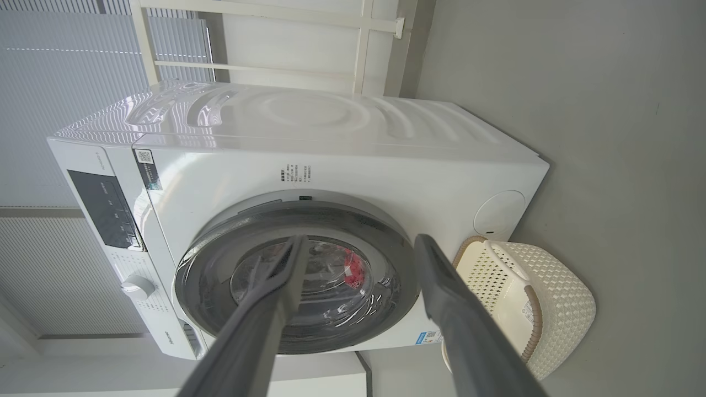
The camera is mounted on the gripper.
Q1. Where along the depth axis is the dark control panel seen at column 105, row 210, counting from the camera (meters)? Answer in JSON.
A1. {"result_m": 0.428}

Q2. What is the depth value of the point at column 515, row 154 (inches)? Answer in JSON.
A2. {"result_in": 19.6}

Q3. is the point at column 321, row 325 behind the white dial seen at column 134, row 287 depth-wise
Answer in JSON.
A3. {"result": true}

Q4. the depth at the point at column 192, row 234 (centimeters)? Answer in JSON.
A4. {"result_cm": 47.2}

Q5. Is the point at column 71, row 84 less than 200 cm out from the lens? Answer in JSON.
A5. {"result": true}

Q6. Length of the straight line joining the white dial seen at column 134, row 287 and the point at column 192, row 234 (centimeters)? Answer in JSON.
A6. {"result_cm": 18.5}

